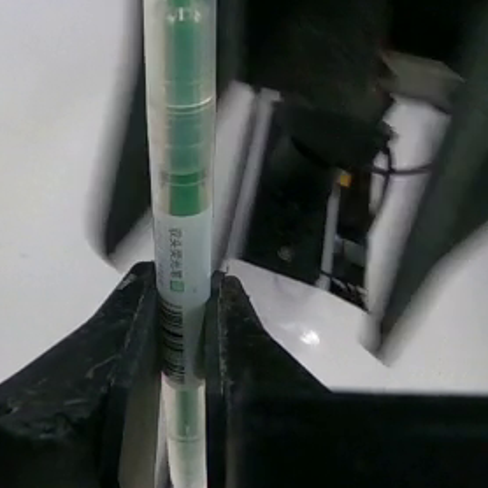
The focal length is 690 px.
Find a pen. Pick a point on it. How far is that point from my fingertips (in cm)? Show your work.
Where the fingertips would meet: at (185, 287), depth ≈ 14.9 cm
Pen: at (179, 134), depth ≈ 10.8 cm
Forward = object depth - fingertip depth = 10.8 - 14.9 = -4.1 cm
Right of the fingertips ≈ 0.1 cm
Down from the fingertips ≈ -2.8 cm
Total distance = √(forward² + right² + down²) = √((-4.1)² + 0.1² + (-2.8)²) = 5.0 cm
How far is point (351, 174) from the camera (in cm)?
66.8
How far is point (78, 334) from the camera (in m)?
0.102
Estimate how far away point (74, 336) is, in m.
0.101
